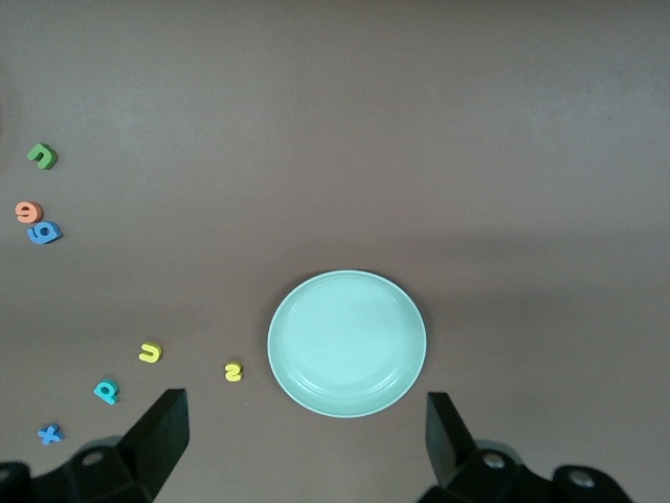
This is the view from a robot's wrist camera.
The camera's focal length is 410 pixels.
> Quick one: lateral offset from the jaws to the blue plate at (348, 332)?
2.8 centimeters right
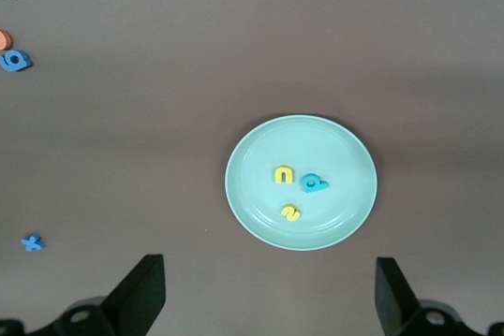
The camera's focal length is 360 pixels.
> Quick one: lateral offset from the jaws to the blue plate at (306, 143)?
2.6 centimeters right
